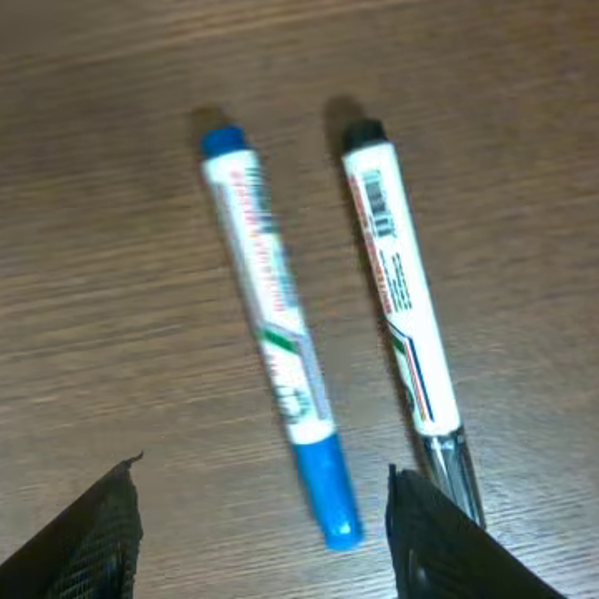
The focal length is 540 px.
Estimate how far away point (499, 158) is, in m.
0.18
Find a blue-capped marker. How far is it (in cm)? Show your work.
Pixel: (232, 163)
Edges: (219, 128), (350, 548)
Span in pixels = sqrt((350 - 219)**2 + (548 - 128)**2) = 440 px
Actual span ~ 14.9 cm
Depth = focal length * actual span / span in pixels = 540 * 14.9 / 440 = 18.3 cm
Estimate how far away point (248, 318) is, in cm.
18.5
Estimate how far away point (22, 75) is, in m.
0.18
